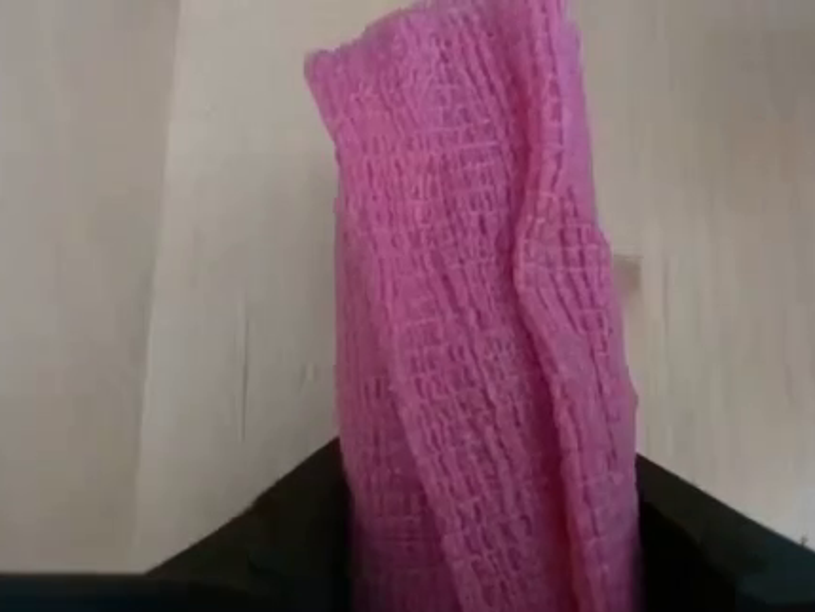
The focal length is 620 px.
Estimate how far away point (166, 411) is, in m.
0.124
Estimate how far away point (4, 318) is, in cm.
12.3
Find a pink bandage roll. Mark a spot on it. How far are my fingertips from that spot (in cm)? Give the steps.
Where the fingertips would meet: pixel (463, 456), depth ≈ 11.0 cm
Pink bandage roll: pixel (477, 286), depth ≈ 7.6 cm
Ahead = object depth - fingertip depth = 7.6 - 11.0 = -3.4 cm
Right of the fingertips ≈ -0.1 cm
Down from the fingertips ≈ -2.7 cm
Total distance = √(ahead² + right² + down²) = √((-3.4)² + (-0.1)² + (-2.7)²) = 4.3 cm
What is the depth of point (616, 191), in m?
0.139
